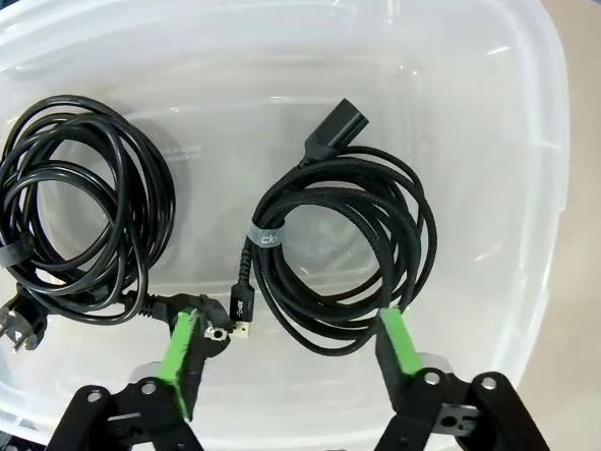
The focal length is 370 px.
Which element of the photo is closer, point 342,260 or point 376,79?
point 376,79

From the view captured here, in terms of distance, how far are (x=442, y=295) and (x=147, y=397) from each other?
21.2 cm

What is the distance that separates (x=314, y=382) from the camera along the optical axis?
0.280 metres

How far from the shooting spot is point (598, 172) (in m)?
0.230

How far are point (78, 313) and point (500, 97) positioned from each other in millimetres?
249

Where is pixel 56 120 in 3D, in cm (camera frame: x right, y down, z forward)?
(-13.8, -6.0, 17.2)

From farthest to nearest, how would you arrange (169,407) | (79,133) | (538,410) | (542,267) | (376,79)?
1. (538,410)
2. (376,79)
3. (79,133)
4. (542,267)
5. (169,407)

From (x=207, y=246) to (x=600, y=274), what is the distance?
1.121 ft

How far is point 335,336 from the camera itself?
204 millimetres

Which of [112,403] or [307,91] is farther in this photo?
[307,91]

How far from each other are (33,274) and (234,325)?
0.129 m

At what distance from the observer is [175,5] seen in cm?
11.3

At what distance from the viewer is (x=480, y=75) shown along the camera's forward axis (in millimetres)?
132

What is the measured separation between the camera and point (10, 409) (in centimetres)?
15.7

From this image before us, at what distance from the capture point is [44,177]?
161 millimetres

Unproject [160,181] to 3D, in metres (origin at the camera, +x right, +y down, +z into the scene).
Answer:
(-0.076, -0.024, 0.190)

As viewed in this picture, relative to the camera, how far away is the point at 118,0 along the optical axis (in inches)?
3.89
